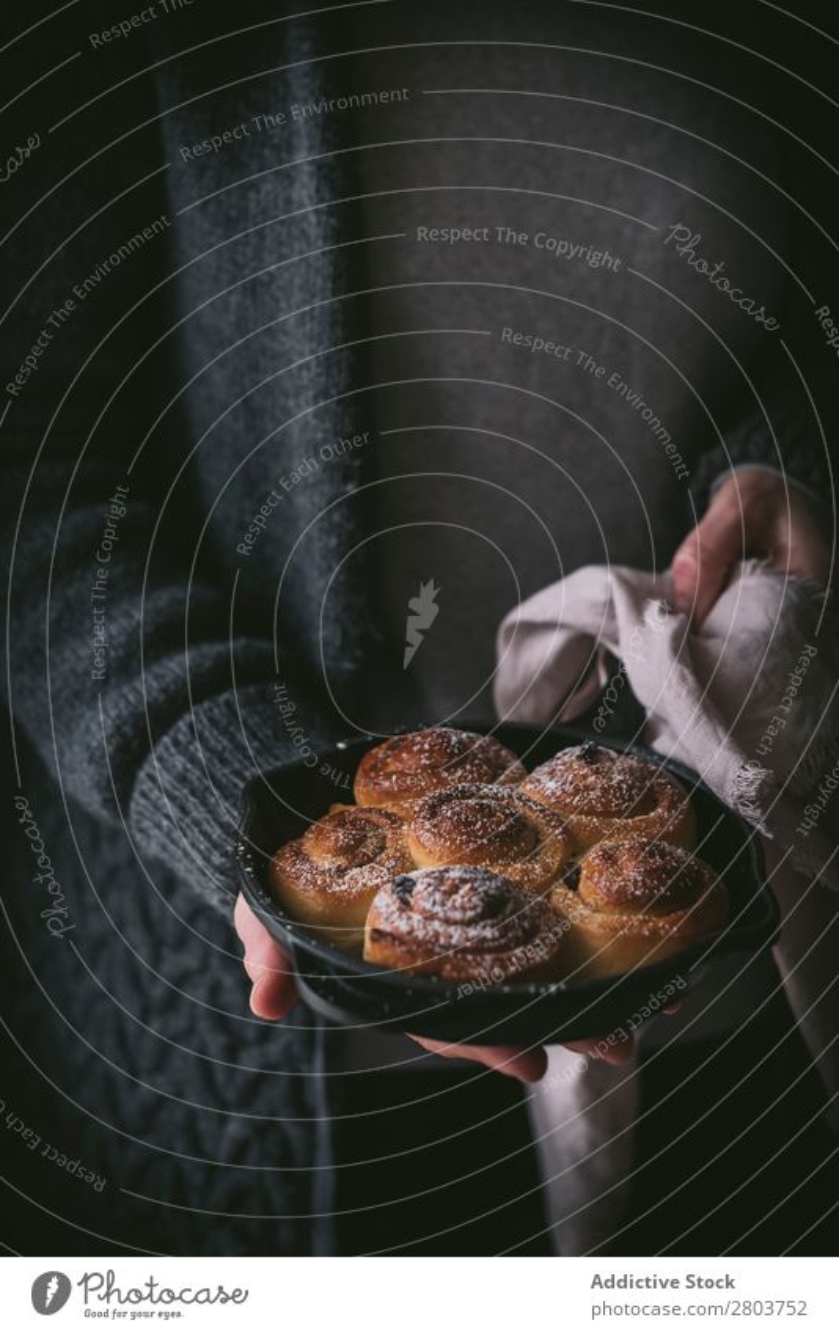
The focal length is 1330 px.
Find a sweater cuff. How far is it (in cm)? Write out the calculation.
Position in the image: (216, 781)
Endpoints: (162, 860), (277, 687)
Apparent size = √((277 - 162)² + (860 - 687)²) = 208 px
Actual size ≈ 11.1 cm
Depth = focal length · actual size / apparent size = 1330 · 11.1 / 208 = 71.0 cm
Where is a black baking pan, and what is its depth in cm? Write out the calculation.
Position in the image: (487, 1003)
Endpoints: (242, 890), (775, 937)
Apparent size = √((775 - 242)² + (937 - 890)²) = 535 px
Actual size ≈ 20.8 cm
Depth = focal length · actual size / apparent size = 1330 · 20.8 / 535 = 51.7 cm
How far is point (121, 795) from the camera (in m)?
0.72
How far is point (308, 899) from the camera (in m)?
0.56
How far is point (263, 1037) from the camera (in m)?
0.78
